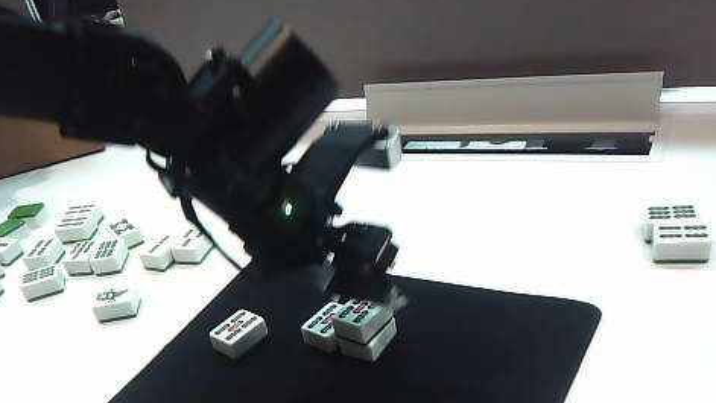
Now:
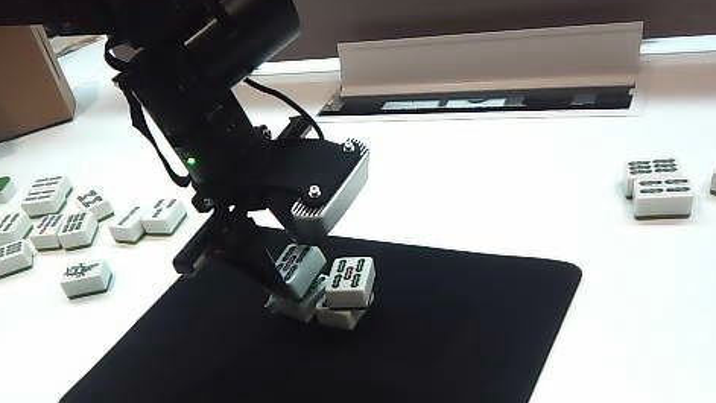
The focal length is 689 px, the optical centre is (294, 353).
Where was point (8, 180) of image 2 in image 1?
[42, 206]
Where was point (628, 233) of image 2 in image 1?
[648, 275]
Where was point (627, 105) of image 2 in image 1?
[646, 151]
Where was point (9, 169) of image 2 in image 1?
[43, 195]
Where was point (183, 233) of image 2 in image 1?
[210, 262]
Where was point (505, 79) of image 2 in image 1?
[527, 123]
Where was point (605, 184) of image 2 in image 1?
[625, 228]
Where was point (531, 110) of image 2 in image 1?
[552, 153]
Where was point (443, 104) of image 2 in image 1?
[464, 145]
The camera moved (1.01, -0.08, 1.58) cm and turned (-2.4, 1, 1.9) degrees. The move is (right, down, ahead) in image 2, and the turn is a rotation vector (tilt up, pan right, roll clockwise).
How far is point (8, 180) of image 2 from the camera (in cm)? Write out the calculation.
Same point in image 1: (42, 206)
Lens distortion: small
Without the rotation = (42, 206) rotated by (2.4, -1, -1.9) degrees = (20, 183)
Disparity in x = 20 − 8 = 12 px
Pixels from centre = 20 − 294 = -274 px
Depth = (focal length × move right − pixels from centre × move ahead) ÷ disparity = (689 × 1.01 − (-274) × 1.58) ÷ 12 = (695.89 − (-432.92)) ÷ 12 = 1128.81 ÷ 12 = 94.1 cm
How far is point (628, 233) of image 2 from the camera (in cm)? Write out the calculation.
Same point in image 1: (648, 275)
Lens distortion: small
Without the rotation = (648, 275) rotated by (2.4, -1, -1.9) degrees = (632, 235)
Disparity in x = 632 − 628 = 4 px, too small to triangulate
Estimated depth ≈ 58.9 cm
